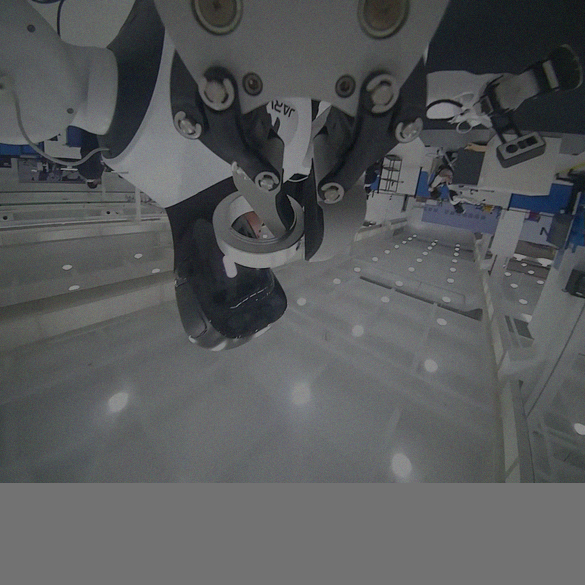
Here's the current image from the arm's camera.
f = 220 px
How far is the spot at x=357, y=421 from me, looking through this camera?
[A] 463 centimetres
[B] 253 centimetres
[A] 463 centimetres
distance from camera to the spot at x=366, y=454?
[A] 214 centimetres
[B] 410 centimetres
[B] 410 centimetres
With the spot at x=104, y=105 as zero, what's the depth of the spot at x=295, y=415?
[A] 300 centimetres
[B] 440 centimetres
[B] 440 centimetres
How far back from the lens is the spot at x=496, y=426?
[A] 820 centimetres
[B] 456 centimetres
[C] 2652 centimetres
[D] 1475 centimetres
[B] 456 centimetres
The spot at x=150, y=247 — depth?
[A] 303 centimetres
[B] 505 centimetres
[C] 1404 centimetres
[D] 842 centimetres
[D] 842 centimetres
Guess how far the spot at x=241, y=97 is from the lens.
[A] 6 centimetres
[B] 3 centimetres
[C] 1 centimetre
[A] 6 centimetres
